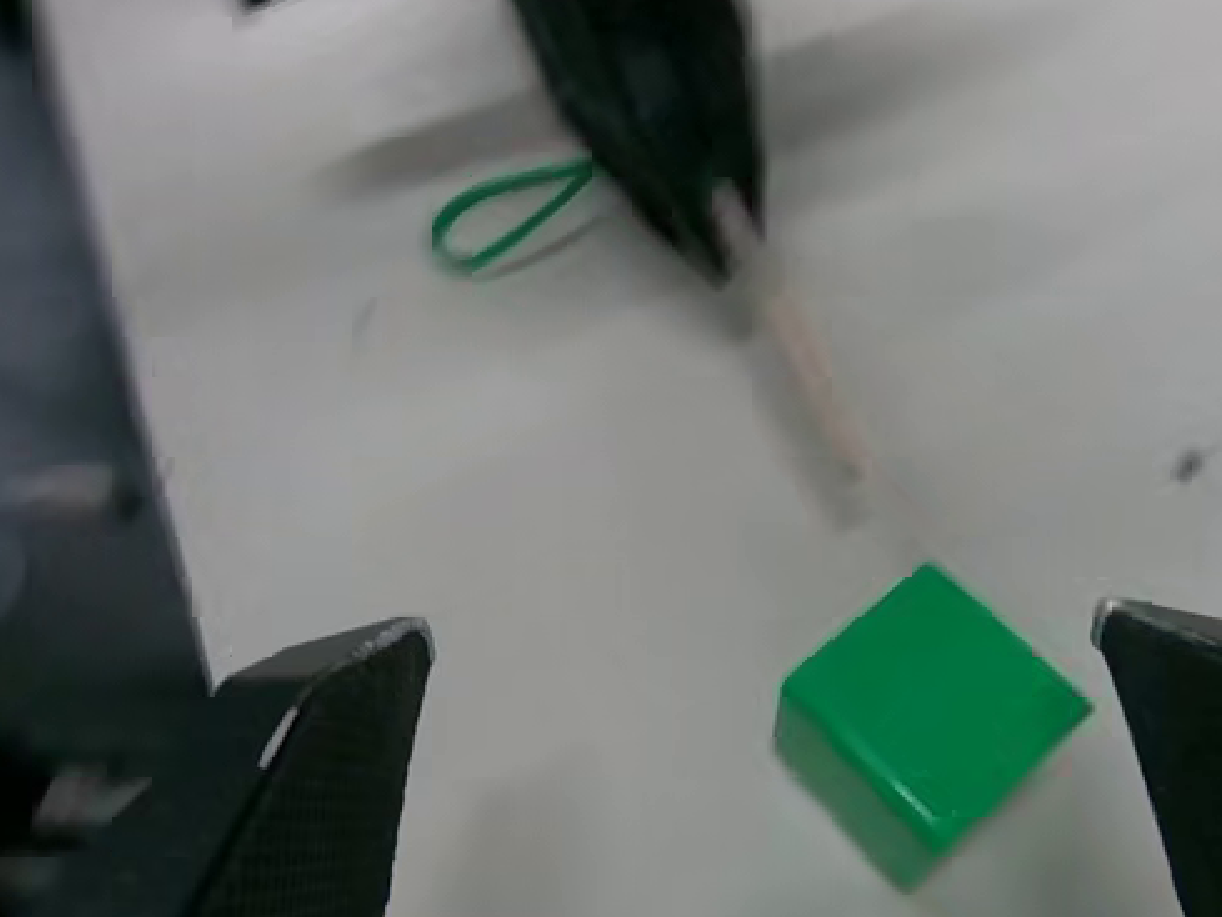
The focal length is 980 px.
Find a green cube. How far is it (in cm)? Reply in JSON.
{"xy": [928, 713], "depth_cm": 12.3}
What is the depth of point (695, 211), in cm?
16.6
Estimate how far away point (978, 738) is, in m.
0.121
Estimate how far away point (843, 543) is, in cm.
16.4
